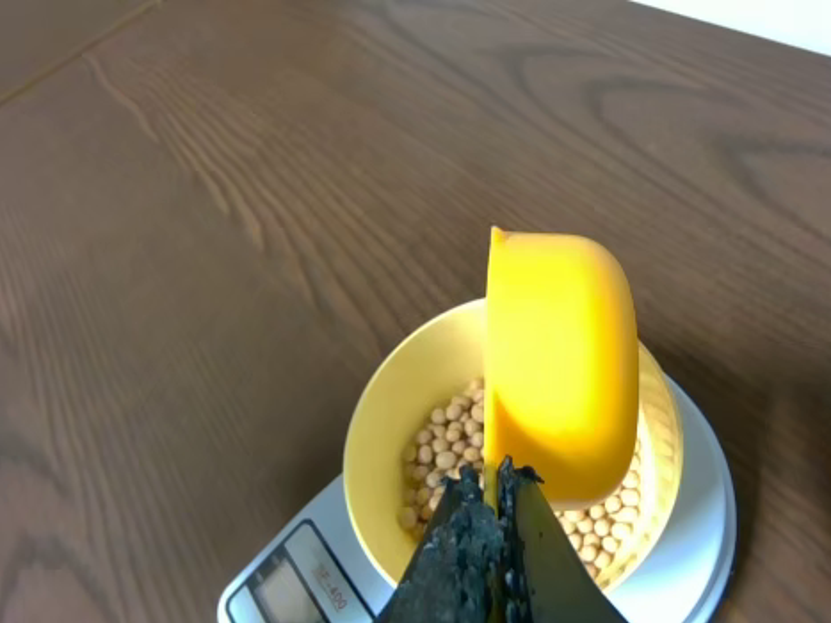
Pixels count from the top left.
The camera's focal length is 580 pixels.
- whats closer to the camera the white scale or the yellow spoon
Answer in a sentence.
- Between the white scale and the yellow spoon, the one more in the foreground is the yellow spoon.
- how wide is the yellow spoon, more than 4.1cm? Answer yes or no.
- No
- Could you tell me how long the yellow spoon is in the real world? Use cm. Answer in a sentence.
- Judging from the image, the yellow spoon is about 5.6cm long.
